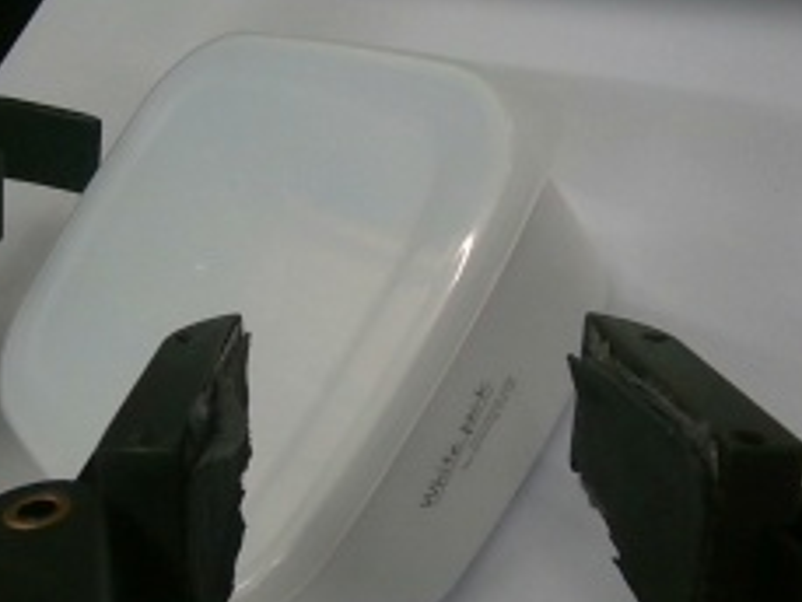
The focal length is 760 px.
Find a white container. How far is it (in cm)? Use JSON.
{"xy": [320, 197], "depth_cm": 14.7}
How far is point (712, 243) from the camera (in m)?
0.168
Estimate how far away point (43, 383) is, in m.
0.179
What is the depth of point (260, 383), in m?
0.137
